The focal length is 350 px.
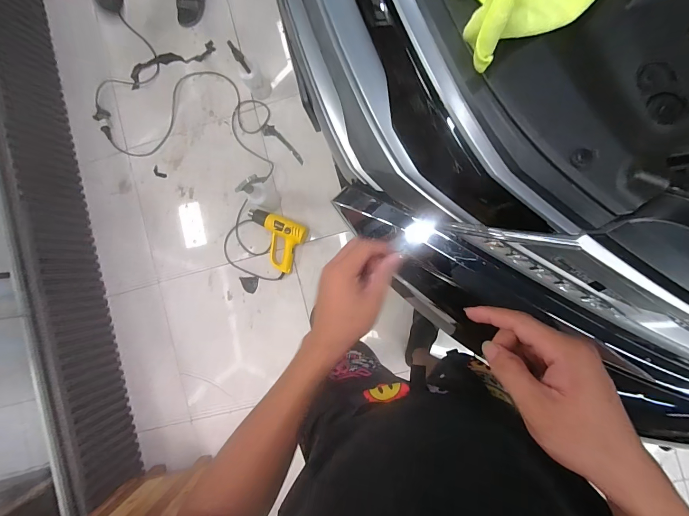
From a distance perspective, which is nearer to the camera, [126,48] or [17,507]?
[17,507]

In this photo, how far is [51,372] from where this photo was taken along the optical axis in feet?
3.961

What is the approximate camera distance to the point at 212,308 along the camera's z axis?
4.920 feet

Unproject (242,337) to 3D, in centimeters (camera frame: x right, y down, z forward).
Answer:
(-42.9, 33.6, 145.6)

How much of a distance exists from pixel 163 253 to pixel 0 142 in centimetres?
66.6

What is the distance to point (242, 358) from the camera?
1478mm

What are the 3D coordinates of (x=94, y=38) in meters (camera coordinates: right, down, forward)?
(-1.065, -0.935, 1.468)

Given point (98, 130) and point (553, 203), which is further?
point (98, 130)

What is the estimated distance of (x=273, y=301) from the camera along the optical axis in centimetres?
141.0

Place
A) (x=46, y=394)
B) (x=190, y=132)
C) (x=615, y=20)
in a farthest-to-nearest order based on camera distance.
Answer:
(x=190, y=132)
(x=46, y=394)
(x=615, y=20)

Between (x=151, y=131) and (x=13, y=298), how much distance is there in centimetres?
81.4

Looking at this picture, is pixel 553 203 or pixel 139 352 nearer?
pixel 553 203

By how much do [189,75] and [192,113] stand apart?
0.176 metres

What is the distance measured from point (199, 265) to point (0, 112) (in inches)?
35.31

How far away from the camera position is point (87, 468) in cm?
127.9

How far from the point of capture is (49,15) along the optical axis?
1.498 metres

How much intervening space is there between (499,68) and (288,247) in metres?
1.105

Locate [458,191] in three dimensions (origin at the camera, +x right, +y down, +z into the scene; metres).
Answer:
(0.135, -0.079, 0.412)

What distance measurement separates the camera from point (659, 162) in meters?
0.304

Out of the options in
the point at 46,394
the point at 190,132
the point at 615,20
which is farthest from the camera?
the point at 190,132

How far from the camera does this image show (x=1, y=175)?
125.6cm

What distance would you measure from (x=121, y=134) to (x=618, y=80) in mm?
1735

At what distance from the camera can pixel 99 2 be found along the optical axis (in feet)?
4.618
